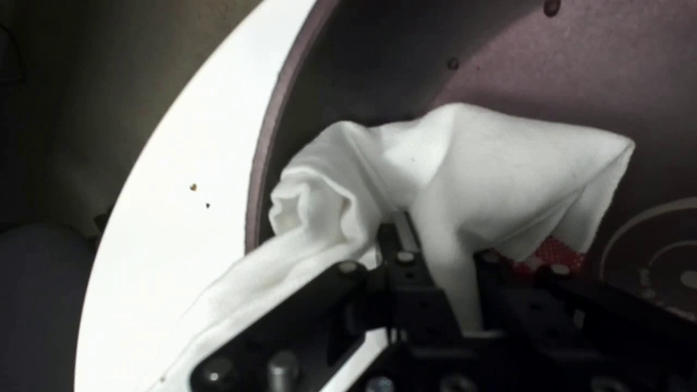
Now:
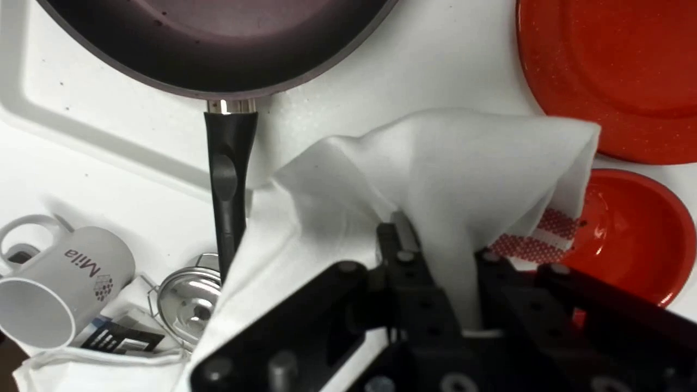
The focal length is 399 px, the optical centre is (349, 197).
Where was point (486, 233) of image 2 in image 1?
moved
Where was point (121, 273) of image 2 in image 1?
out of view
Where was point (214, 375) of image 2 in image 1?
on the gripper
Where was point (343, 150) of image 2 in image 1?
moved
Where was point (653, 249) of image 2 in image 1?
out of view
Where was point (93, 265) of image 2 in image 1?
out of view
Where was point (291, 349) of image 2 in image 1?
on the gripper
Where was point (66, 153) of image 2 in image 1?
out of view
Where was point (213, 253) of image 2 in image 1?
out of view
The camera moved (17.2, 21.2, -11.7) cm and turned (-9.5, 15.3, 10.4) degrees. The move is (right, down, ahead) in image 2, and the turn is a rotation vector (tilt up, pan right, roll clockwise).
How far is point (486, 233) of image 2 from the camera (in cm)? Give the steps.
In image 1: it moved, so can't triangulate
Depth ~ 14.3 cm
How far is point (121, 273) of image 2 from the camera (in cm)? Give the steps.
In image 1: out of view, so can't triangulate
Depth ~ 41.7 cm
